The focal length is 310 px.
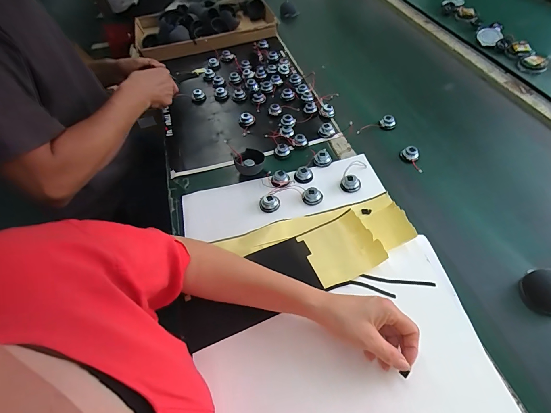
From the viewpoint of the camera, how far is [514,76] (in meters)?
0.77

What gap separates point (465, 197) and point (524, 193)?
0.10 meters

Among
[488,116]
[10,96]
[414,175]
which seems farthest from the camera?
[488,116]

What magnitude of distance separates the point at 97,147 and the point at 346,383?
1.767 feet

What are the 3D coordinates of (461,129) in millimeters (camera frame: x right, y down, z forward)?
(408, -169, 685)

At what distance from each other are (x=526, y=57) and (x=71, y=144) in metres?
1.06

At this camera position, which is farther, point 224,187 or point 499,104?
point 499,104

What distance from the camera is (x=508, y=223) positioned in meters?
0.54

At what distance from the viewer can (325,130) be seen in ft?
2.23

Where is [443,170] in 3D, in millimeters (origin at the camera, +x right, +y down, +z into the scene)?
(334, -71, 621)

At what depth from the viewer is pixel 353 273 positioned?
47.4cm

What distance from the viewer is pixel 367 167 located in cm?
61.0

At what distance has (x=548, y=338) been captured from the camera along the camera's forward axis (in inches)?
17.27

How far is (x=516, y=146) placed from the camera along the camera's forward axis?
63.4cm

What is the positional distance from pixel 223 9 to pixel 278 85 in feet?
1.55

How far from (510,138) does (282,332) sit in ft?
2.01

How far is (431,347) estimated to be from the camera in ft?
1.38

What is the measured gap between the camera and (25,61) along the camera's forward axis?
0.53 m

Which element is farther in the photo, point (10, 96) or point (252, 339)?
point (10, 96)

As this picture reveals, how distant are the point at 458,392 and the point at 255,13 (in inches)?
46.73

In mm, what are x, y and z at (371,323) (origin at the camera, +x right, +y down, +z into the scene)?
(113, 138, 369)

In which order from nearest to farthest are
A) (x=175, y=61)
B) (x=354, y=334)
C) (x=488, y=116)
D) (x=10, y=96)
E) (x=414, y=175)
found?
(x=354, y=334) → (x=10, y=96) → (x=414, y=175) → (x=488, y=116) → (x=175, y=61)
